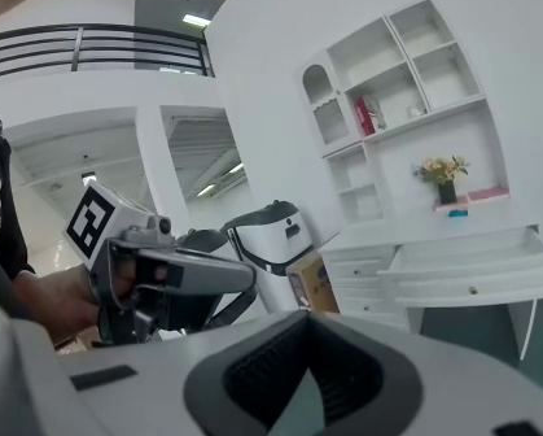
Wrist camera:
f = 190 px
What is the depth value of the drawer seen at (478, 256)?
Close to 490 mm.

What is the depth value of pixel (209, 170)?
Close to 4841 mm.

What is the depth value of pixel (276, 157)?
Close to 1800 mm.

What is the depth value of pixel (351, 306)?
Close to 956 mm.

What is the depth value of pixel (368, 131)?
Close to 1024 mm.

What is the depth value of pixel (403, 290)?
Close to 520 mm.

